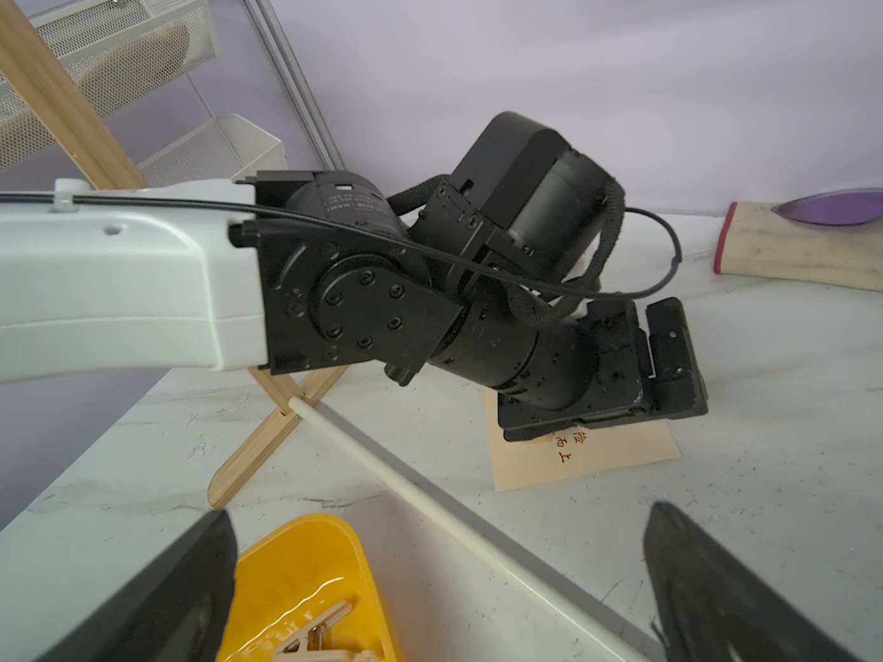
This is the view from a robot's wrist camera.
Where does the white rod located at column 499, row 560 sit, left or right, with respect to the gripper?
right
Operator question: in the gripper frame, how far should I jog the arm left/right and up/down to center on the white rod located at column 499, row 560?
0.043 m to the right, 0.201 m down
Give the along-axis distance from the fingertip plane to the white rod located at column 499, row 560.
0.122 m
